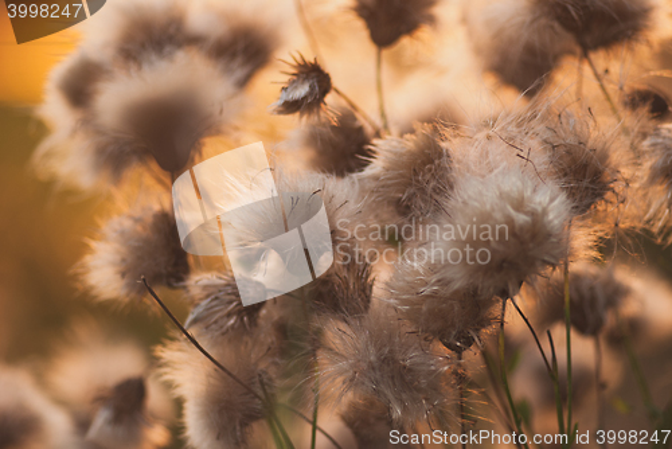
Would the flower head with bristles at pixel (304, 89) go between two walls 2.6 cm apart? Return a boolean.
true
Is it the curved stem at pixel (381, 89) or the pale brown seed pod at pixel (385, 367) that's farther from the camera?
That's the curved stem.
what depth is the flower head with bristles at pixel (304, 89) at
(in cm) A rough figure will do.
Approximately 8 cm.
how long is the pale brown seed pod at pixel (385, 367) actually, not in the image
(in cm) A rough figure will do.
Around 2 cm, longest side.
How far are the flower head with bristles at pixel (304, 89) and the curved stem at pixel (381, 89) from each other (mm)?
roughly 28 mm
